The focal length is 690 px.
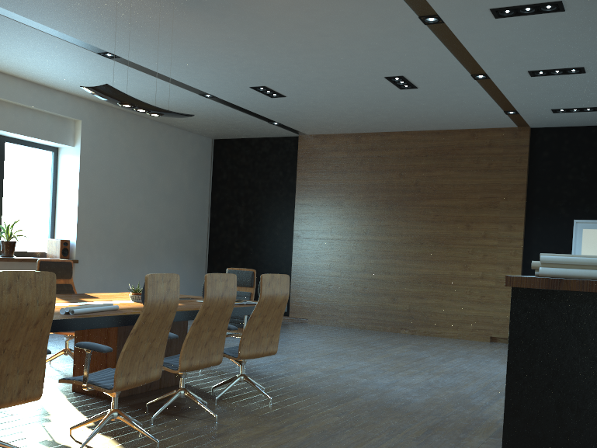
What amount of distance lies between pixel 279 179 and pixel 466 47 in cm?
673

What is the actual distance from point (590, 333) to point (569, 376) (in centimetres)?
23

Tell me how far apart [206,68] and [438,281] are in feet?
18.5

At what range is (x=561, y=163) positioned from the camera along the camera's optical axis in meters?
11.5

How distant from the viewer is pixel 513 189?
38.6 ft

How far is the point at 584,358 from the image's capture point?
3.25 metres

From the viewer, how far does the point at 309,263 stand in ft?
44.2

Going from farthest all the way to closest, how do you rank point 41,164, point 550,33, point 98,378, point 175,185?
1. point 175,185
2. point 41,164
3. point 550,33
4. point 98,378

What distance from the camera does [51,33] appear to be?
8245mm

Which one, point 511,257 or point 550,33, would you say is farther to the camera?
point 511,257

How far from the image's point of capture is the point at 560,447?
3264mm

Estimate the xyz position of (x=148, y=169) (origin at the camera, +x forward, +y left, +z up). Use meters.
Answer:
(13.06, 2.80, 1.01)

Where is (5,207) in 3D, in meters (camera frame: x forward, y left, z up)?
(10.87, 4.57, 0.24)

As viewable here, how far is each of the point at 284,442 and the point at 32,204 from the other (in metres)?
8.14

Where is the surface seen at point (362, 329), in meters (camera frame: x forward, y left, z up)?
(12.83, -1.20, -1.99)

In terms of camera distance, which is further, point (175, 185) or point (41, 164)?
point (175, 185)

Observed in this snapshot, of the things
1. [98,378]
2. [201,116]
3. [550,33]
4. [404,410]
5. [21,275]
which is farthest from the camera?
[201,116]

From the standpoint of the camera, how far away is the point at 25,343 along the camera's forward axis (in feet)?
12.0

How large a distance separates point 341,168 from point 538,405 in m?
10.2

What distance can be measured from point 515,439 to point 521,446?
1.6 inches

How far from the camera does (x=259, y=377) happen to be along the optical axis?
710 centimetres

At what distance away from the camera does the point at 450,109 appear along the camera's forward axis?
10844 mm
